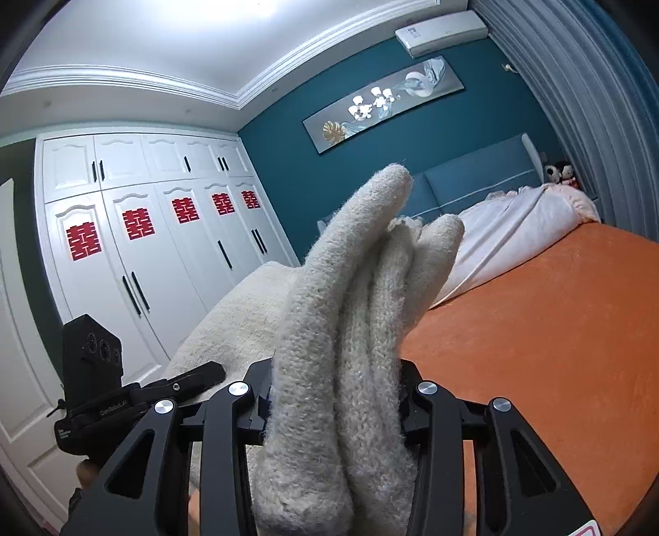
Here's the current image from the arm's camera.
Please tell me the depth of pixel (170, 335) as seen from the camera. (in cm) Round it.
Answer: 119 cm
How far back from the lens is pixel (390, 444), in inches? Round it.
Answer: 3 in
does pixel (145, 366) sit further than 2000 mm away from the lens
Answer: No
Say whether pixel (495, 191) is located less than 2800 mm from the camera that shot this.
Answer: Yes
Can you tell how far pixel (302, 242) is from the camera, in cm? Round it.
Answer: 246 cm
